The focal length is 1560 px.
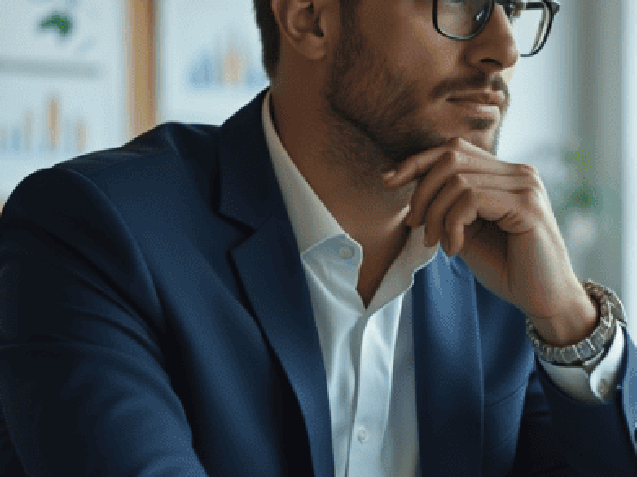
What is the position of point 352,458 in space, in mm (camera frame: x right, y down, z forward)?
(37, 235, 1669)

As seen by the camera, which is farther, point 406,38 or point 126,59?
point 126,59

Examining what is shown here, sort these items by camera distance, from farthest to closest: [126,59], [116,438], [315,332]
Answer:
1. [126,59]
2. [315,332]
3. [116,438]

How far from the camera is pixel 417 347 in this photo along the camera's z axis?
169 centimetres

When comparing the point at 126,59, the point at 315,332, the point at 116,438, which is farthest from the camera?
the point at 126,59

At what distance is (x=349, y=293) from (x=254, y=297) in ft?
0.63

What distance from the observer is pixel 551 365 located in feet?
5.39

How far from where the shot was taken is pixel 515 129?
5970 mm

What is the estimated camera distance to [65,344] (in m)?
1.42

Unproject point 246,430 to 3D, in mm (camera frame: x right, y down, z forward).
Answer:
(-68, 184, 1502)

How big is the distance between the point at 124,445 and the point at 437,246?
517 mm

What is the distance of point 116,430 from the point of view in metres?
1.33

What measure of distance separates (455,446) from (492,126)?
0.36m

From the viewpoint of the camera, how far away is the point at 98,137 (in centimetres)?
550

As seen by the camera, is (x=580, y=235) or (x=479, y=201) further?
(x=580, y=235)

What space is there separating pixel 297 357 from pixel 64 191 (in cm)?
28

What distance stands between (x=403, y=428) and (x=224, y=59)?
13.3 ft

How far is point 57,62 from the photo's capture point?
545cm

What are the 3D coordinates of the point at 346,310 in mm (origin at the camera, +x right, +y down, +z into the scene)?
(31, 79, 1720)

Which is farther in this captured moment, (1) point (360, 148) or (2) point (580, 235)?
(2) point (580, 235)

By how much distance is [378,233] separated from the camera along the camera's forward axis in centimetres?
180

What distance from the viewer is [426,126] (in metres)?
1.71

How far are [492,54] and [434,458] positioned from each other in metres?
0.44
